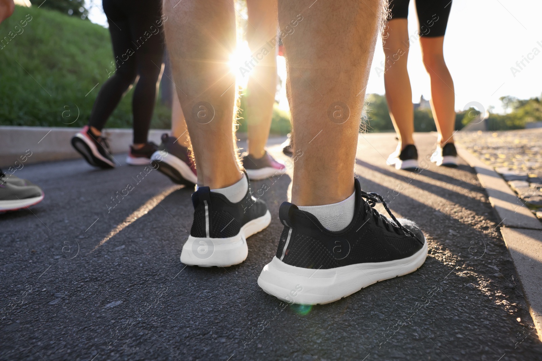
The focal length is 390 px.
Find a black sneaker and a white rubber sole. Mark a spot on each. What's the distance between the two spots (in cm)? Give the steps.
Black sneaker: pixel (341, 252), depth ≈ 60.3 cm
White rubber sole: pixel (331, 278), depth ≈ 58.2 cm
Difference across the image ≈ 3.9 cm
Depth difference = 60.3 - 58.2 = 2.1 cm
Distance = sqrt(difference across the image^2 + depth difference^2) = sqrt(3.9^2 + 2.1^2) = 4.4 cm
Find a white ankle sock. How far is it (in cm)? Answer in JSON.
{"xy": [334, 213], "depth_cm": 59.5}
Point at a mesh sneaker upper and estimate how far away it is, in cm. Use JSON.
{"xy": [345, 241], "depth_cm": 60.9}
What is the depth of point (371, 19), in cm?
55.4
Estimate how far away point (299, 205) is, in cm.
60.0
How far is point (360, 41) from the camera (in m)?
0.551
